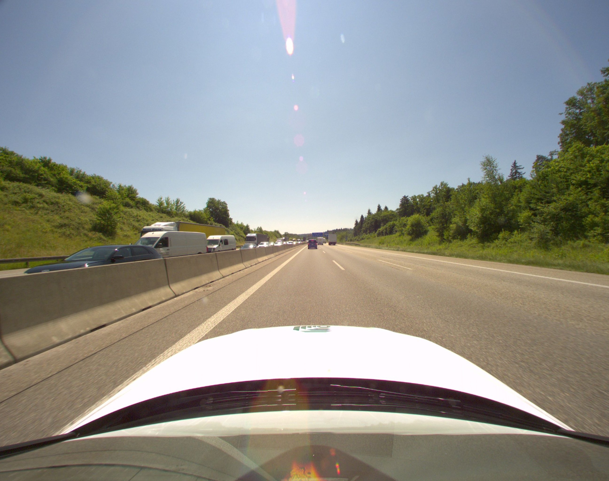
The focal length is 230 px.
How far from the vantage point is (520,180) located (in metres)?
27.7

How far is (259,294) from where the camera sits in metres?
6.55

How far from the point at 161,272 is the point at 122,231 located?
38.5 metres

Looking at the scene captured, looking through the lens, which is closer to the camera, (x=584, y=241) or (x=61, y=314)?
(x=61, y=314)

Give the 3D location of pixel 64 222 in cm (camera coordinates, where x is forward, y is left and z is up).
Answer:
(2707, 2907, 200)

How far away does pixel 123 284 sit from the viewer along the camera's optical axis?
5.07 meters

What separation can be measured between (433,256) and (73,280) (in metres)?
22.3

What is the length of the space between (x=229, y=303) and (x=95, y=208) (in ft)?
143

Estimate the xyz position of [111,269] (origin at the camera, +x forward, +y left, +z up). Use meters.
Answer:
(4.84, 4.19, -0.63)

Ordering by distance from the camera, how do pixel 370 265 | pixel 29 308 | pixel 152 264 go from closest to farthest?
pixel 29 308 → pixel 152 264 → pixel 370 265

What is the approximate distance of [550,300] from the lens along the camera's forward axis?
17.9ft

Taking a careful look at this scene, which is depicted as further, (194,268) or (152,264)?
(194,268)

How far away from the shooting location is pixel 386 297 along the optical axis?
5.95m

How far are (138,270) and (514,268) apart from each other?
51.1ft

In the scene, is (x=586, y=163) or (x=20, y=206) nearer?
(x=586, y=163)

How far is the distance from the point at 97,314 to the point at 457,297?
796 cm

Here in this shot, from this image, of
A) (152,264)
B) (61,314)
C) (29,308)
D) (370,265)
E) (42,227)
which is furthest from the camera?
(42,227)

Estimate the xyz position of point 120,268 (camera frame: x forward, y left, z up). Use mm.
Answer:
(5046, 4166, -650)

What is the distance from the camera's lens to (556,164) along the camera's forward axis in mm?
19060

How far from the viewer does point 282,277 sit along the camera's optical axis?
9685 millimetres

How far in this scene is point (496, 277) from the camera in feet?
28.9

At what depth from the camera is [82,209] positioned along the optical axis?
32.3m

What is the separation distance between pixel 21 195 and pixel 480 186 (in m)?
51.7
